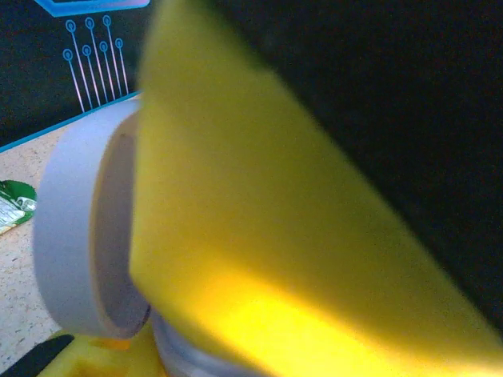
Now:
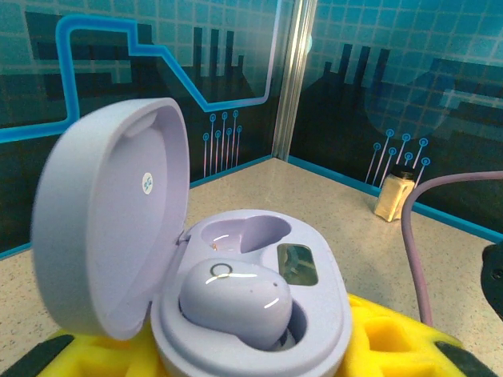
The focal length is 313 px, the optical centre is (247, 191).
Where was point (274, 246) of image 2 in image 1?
moved
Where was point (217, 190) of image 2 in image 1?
hidden
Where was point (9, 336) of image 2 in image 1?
out of view
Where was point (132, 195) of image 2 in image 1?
moved
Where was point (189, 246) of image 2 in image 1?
moved
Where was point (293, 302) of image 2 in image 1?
moved
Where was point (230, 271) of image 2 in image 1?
moved
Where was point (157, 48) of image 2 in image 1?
out of view
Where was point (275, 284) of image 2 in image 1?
moved
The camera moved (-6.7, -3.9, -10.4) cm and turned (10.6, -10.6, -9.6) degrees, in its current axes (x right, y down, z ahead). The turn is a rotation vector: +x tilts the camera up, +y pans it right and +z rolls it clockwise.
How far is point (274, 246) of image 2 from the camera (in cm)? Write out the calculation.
In image 1: it moved, so can't triangulate
Depth by eye ≈ 7.6 cm
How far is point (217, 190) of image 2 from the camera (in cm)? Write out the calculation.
In image 1: hidden, so can't triangulate
Depth by eye ≈ 64.0 cm
